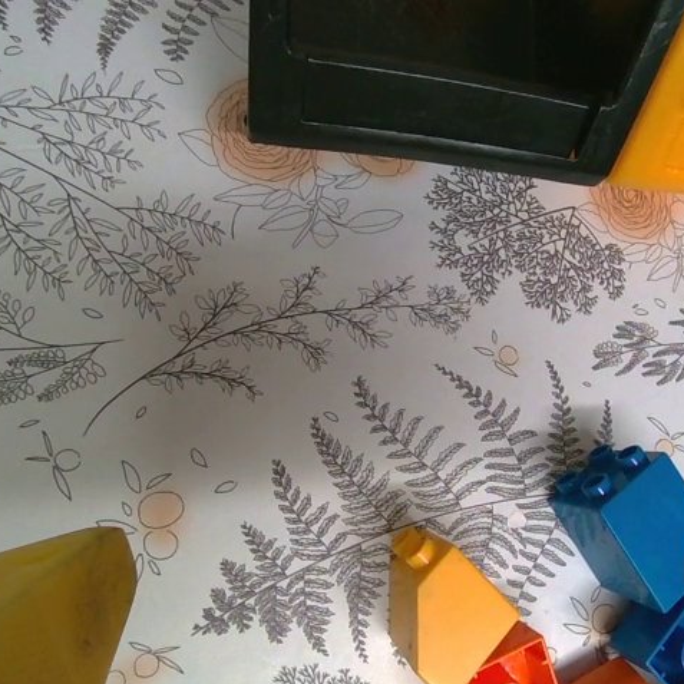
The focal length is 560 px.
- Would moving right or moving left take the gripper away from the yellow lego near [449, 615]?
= left
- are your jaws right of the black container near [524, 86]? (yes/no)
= No
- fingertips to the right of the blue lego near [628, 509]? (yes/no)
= No
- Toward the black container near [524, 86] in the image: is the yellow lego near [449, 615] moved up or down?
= up
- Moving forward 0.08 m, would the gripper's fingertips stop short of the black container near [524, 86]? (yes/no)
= Yes
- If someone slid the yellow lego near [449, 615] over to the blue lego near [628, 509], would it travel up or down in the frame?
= up
